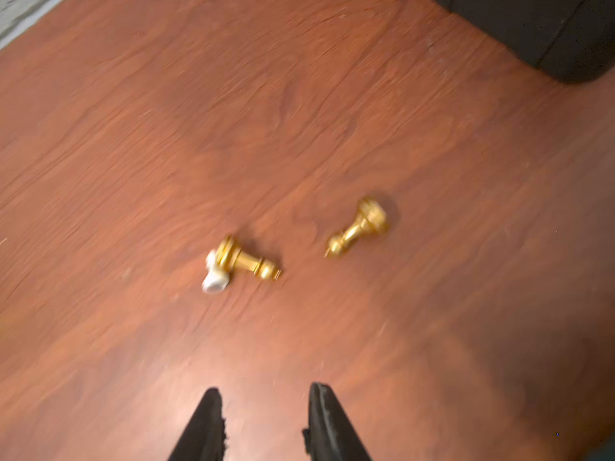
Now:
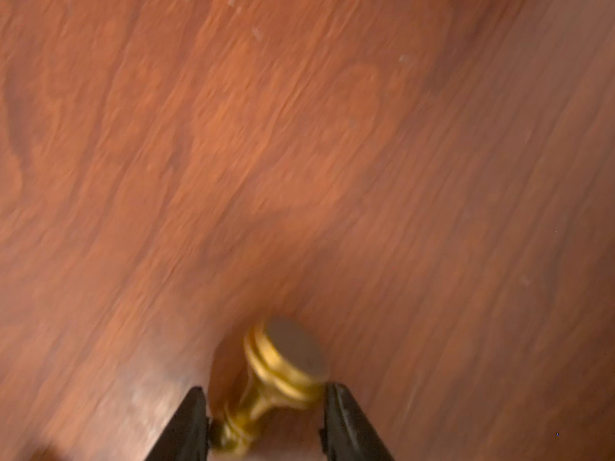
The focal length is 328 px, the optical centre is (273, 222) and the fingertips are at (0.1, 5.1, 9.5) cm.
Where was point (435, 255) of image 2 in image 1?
[460, 206]
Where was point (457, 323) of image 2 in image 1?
[462, 241]
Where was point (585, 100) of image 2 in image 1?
[565, 157]
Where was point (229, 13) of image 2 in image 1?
[388, 81]
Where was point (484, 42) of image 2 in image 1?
[513, 119]
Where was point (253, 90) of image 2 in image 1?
[390, 113]
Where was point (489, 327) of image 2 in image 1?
[480, 248]
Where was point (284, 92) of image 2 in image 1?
[405, 117]
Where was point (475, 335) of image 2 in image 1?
[471, 249]
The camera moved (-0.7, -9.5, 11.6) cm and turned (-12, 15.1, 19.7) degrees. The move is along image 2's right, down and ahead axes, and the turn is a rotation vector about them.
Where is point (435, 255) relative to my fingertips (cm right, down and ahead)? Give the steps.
In image 1: (460, 206)
Lens distortion: small
With the camera's turn undone = (460, 206) rotated by (12, -15.1, -19.7) degrees = (339, 96)
Shift in y = 96 - 255 = -159 px
Pixels from centre = 96 - 222 = -126 px
Depth = (focal length × move down - pixels from centre × move ahead) / shift = (328 × (-9.5) - (-126) × 11.6) / (-159) = (-3116 - (-1461.6)) / (-159) = -1654.4 / (-159) = 10.4 cm
Right of the camera = (x - centre x) × depth / focal length = (435 - 273) × 10.4 / 328 = 5.1 cm
Down from the camera = (y - centre y) × depth / focal length = (255 - 222) × 10.4 / 328 = 1.0 cm
Offset = (right, down, depth) - fingertips = (5.1, 1.0, 10.4) - (0.1, 5.1, 9.5) = (5.0, -4.1, 0.9) cm
Would the fingertips close on that exact spot? no
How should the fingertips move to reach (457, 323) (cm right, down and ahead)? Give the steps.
In image 1: (462, 241)
Lens distortion: small
With the camera's turn undone = (462, 241) rotated by (12, -15.1, -19.7) degrees = (349, 128)
Shift in y = 128 - 323 = -195 px
Pixels from centre = 128 - 222 = -94 px
Depth = (focal length × move down - pixels from centre × move ahead) / shift = (328 × (-9.5) - (-94) × 11.6) / (-195) = (-3116 - (-1090.4)) / (-195) = -2025.6 / (-195) = 10.4 cm
Right of the camera ≈ 5.9 cm
Down from the camera ≈ 3.0 cm
Offset = (right, down, depth) - fingertips = (5.9, 3.0, 10.4) - (0.1, 5.1, 9.5) = (5.8, -2.1, 0.9) cm
Would the fingertips close on that exact spot? no
